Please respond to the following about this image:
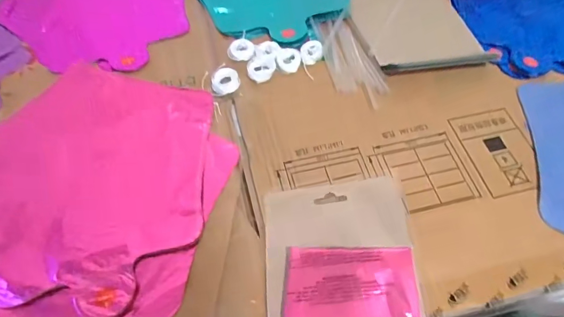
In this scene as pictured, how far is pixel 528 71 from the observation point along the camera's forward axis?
0.43 meters

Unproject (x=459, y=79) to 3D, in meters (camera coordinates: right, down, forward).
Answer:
(0.188, -0.084, 0.423)

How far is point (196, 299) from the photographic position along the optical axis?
300 mm

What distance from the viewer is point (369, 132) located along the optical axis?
1.279 feet

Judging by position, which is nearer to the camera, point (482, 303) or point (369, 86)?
point (482, 303)

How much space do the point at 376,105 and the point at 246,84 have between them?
137 mm

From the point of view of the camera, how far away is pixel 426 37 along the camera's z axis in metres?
0.46

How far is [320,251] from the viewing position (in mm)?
303

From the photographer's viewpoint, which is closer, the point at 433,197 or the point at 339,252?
the point at 339,252

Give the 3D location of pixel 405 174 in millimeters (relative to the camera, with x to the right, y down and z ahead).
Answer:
(114, 14, 365)

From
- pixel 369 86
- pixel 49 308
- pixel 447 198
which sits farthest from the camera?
pixel 369 86

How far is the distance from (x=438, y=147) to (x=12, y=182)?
39.2cm

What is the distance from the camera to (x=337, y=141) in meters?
0.39

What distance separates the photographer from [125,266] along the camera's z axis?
311mm

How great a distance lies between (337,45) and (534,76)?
21.5 centimetres

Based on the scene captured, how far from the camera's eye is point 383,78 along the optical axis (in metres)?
0.42

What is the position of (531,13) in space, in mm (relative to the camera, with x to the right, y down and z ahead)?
(309, -180, 492)

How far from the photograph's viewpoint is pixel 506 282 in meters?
0.31

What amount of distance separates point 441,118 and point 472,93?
0.165 ft

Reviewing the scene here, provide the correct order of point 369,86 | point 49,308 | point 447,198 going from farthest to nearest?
point 369,86, point 447,198, point 49,308

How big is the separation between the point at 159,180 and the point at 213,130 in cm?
7.1

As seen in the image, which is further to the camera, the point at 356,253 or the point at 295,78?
the point at 295,78

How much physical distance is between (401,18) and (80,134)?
0.38 meters
